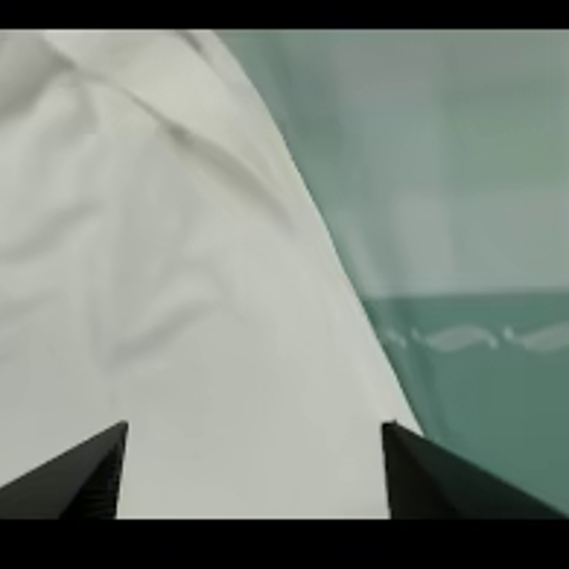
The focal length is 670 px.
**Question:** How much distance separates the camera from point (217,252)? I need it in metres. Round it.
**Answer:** Roughly 0.31 m from the viewpoint.

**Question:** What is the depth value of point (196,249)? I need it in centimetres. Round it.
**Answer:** Point (196,249) sits about 32 cm away.

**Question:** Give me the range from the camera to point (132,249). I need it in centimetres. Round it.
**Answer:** Estimated at 34 cm.

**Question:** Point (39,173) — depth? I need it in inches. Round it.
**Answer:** 14 in.

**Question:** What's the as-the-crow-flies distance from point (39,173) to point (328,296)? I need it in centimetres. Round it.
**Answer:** About 18 cm.

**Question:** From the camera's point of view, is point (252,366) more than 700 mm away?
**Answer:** no

